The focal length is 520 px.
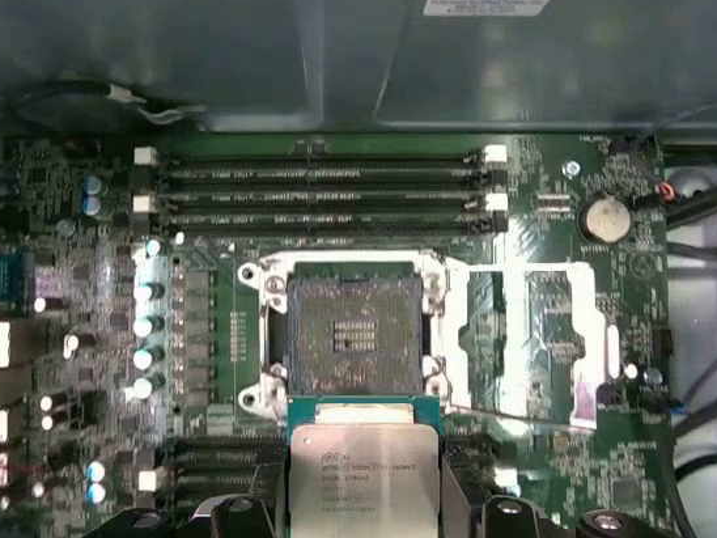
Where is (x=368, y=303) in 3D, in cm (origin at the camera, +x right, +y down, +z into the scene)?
(0.4, 1.5, 23.0)

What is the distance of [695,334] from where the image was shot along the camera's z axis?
0.257 meters

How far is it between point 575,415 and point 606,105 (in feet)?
0.431

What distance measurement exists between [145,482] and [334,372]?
0.089 meters

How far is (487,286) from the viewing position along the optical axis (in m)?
0.236

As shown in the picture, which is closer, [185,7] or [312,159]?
[185,7]

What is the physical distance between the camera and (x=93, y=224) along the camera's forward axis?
0.226 meters

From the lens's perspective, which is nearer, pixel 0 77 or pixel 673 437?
pixel 0 77

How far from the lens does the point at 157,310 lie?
0.742ft

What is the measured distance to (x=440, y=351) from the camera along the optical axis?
230 mm

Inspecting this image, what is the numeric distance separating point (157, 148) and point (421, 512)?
0.597ft

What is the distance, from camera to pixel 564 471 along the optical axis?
237 millimetres

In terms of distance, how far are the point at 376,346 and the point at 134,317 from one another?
0.108 metres

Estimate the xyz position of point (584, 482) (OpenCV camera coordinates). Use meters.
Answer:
(0.101, 0.096, 0.238)

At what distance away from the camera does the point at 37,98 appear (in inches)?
6.79

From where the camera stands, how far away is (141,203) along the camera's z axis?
0.688 ft

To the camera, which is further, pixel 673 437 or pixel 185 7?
pixel 673 437

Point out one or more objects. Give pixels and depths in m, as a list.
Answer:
- open socket (355, 335): 0.230 m
- motherboard (60, 206): 0.225 m
